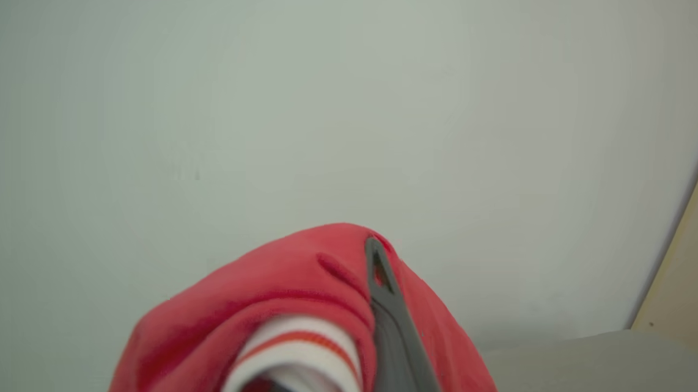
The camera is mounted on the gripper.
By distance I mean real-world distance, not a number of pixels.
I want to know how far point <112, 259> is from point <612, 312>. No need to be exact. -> 120 cm
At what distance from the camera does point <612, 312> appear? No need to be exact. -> 75 cm
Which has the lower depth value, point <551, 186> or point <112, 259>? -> point <112, 259>
